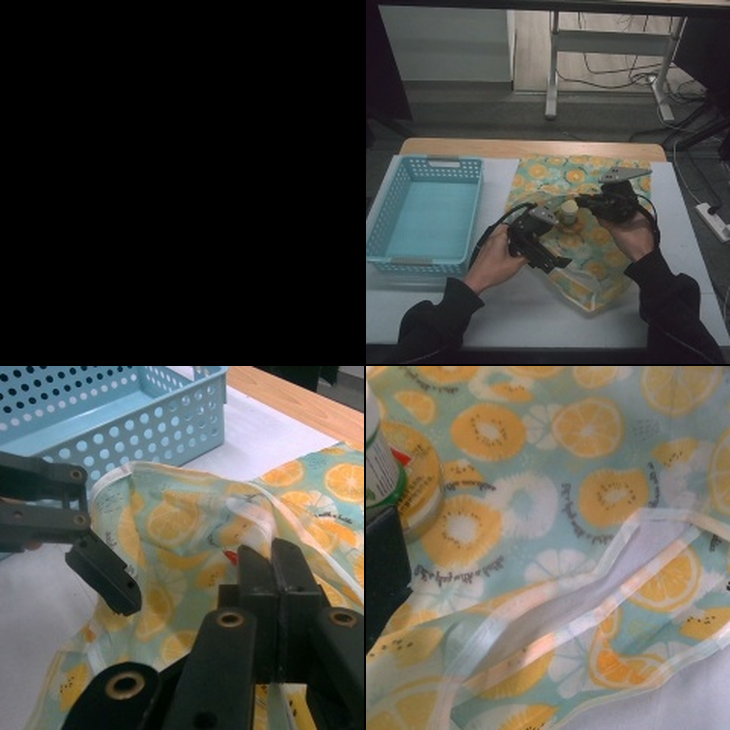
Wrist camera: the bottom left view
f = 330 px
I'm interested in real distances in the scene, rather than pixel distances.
Question: So how far is the point at (91, 540) from the point at (358, 630)?
Answer: 12.0 centimeters

Question: So how far is the point at (129, 629) from the point at (314, 691)?
Answer: 16.7 centimeters

Question: So how far is the point at (308, 438) from the point at (154, 424)?
Answer: 17.6 centimeters

Question: How far is the point at (91, 540) from me, looking through this camera?
Answer: 15.4 centimeters

Question: Check which of the point at (314, 691) and the point at (154, 424) is farther from the camera.
Answer: the point at (154, 424)

